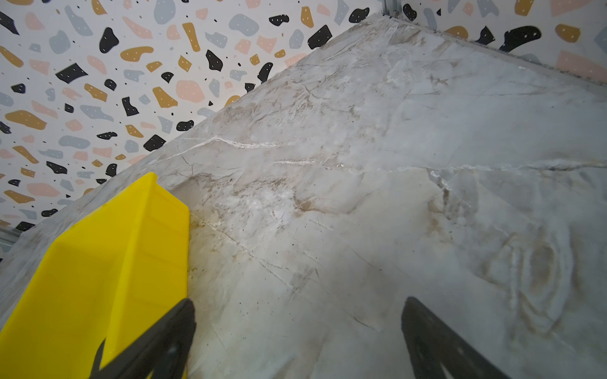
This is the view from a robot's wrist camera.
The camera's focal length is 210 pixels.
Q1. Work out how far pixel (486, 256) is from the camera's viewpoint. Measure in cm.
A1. Looks like 15.1 centimeters.

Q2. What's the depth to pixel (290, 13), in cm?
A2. Roughly 46.0 centimeters.

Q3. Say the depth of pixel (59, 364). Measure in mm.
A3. Approximately 236 millimeters.

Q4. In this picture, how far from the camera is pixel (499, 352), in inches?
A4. 4.9 inches from the camera.

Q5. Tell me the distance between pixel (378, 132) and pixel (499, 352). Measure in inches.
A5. About 8.2 inches, straight-line.

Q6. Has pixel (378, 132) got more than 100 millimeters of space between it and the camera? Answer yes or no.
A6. yes

